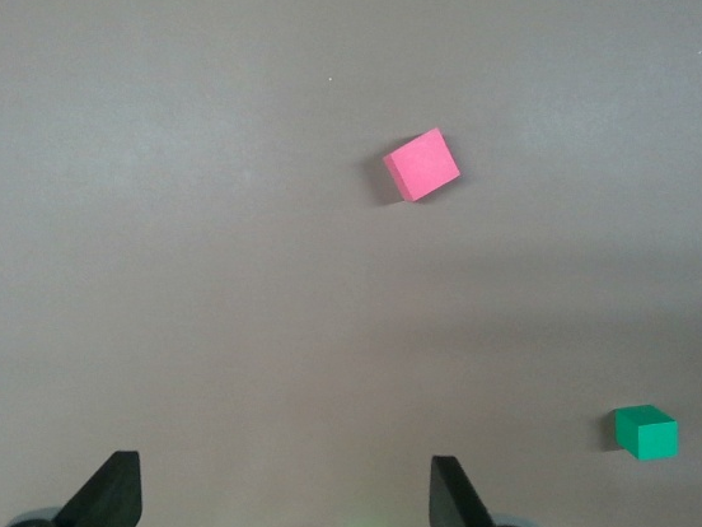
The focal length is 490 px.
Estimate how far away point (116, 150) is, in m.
0.605
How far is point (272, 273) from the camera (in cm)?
63.4
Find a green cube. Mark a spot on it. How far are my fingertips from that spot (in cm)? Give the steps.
Where the fingertips would meet: pixel (285, 483), depth: about 16.4 cm
Green cube: pixel (645, 430), depth: about 61.8 cm
Ahead = object depth - fingertip depth = 61.8 - 16.4 = 45.4 cm
Right of the fingertips: about 42.6 cm
Down from the fingertips: about 10.7 cm
Distance = sqrt(ahead^2 + right^2 + down^2) = sqrt(45.4^2 + 42.6^2 + 10.7^2) = 63.2 cm
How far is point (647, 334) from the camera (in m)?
0.646
